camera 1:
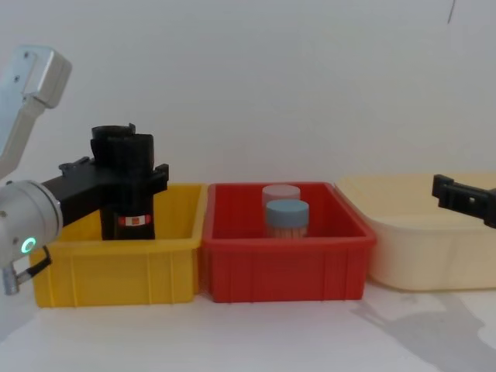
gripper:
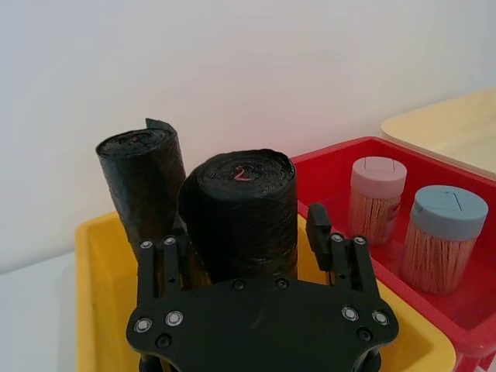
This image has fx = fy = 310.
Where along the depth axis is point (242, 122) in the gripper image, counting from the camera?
about 39.5 cm
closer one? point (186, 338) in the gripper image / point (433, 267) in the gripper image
point (186, 338) in the gripper image
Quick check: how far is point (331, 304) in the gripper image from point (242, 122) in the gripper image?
about 31.2 cm
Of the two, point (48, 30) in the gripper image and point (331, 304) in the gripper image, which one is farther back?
point (48, 30) in the gripper image
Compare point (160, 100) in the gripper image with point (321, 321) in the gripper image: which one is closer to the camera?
point (321, 321) in the gripper image
